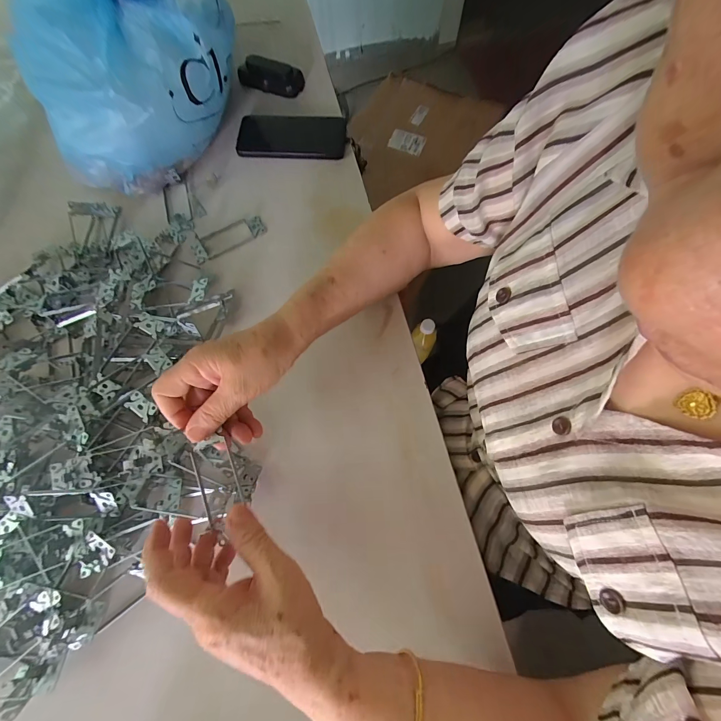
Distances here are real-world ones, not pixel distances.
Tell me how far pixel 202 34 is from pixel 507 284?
47.6 centimetres

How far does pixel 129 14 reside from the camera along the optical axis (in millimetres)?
392

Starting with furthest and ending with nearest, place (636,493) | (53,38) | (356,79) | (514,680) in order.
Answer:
(356,79) → (53,38) → (514,680) → (636,493)

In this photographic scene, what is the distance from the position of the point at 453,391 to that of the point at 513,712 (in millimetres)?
284

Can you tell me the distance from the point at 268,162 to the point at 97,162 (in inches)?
8.84

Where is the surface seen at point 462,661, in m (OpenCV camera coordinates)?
(0.091, 0.269, 0.293)

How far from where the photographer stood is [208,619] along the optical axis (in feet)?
0.706

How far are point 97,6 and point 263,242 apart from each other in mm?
327

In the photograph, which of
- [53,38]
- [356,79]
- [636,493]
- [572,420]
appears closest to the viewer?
[636,493]

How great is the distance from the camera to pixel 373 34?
1.645m

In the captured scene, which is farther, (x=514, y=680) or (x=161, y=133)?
(x=161, y=133)

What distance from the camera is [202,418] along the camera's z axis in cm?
28.9

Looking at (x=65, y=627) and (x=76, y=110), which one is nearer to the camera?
(x=65, y=627)

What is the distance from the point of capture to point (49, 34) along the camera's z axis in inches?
15.15

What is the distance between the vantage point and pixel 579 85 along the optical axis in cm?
22.0

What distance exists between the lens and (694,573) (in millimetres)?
167

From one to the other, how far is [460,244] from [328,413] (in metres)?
0.248

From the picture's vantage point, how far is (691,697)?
18.0 centimetres

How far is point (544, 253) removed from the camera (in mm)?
243

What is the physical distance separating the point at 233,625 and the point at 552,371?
283 millimetres

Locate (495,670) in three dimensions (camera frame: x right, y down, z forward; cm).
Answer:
(11.9, 27.3, 29.0)

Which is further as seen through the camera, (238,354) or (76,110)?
(76,110)

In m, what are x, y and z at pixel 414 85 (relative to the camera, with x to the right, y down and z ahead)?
(0.163, -0.834, 0.997)
